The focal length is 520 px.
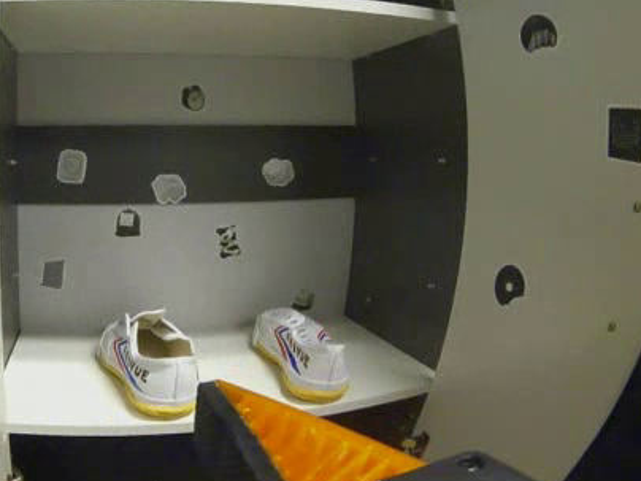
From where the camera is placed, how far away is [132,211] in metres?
0.642

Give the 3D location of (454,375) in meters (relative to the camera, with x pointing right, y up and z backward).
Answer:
(0.163, -0.164, -0.533)

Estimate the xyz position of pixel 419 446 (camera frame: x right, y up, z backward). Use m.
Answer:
(0.148, -0.270, -0.557)

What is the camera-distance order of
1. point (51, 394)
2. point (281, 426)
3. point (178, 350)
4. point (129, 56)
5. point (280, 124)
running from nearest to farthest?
point (281, 426), point (51, 394), point (178, 350), point (129, 56), point (280, 124)

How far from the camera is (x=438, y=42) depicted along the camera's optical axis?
555mm

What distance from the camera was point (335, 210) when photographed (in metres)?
0.780

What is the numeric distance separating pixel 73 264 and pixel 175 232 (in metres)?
0.148

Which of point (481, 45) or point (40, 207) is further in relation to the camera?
point (40, 207)

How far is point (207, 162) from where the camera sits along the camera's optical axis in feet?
2.209

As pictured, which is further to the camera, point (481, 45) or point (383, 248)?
point (383, 248)

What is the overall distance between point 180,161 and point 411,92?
327mm

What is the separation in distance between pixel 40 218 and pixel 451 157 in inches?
20.57

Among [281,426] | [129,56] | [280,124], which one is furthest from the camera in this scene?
[280,124]

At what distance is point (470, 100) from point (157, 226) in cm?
43.9

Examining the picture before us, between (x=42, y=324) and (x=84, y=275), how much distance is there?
0.342 feet

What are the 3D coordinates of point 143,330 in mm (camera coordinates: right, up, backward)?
(-192, -120, -546)

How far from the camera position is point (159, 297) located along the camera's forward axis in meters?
0.689

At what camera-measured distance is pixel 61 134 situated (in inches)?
22.57

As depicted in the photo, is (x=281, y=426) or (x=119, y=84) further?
(x=119, y=84)

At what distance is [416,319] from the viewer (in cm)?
63.8

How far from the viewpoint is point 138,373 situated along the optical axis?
1.562 ft

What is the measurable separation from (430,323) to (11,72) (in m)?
0.613

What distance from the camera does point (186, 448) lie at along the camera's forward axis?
0.665 metres
